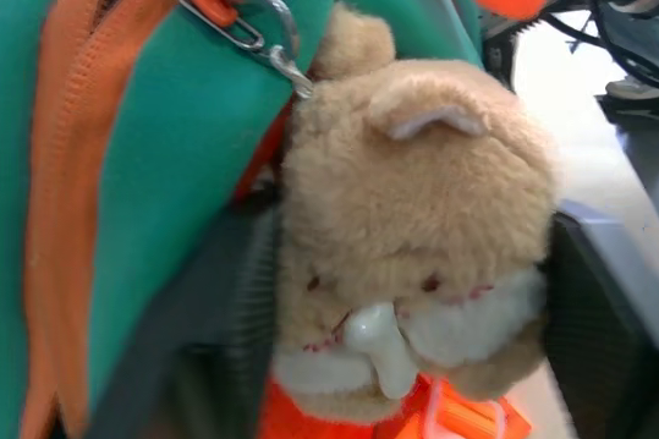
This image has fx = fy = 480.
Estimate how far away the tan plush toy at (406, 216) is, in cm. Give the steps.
Actual size ≈ 4.6 cm
Endpoints: (281, 207), (549, 228)
Size in pixels = √((549 − 281)² + (228 − 207)²) = 269 px
Distance = focal length × actual size / size in pixels = 480 × 4.6 / 269 = 8.2 cm
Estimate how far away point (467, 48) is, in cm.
12.0
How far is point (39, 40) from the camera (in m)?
0.088
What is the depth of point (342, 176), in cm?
8.1
